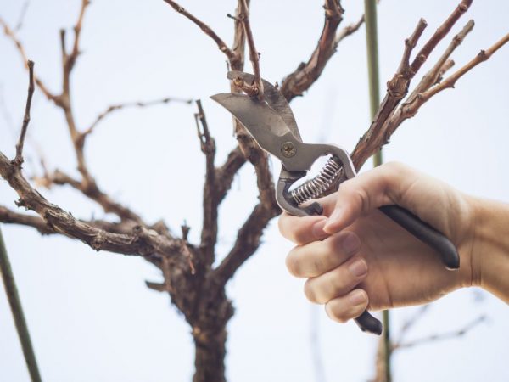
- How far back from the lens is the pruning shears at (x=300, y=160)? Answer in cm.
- Close to 56 centimeters.
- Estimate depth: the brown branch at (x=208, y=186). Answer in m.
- About 0.67 meters from the camera.
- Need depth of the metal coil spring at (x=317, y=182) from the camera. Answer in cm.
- The camera is 54 centimeters from the metal coil spring at (x=317, y=182).
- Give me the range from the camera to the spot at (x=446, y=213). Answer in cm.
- The depth is 58 centimeters.
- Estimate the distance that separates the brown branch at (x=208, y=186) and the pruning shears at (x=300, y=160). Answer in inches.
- Estimated: 5 inches.
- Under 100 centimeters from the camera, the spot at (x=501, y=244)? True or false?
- true
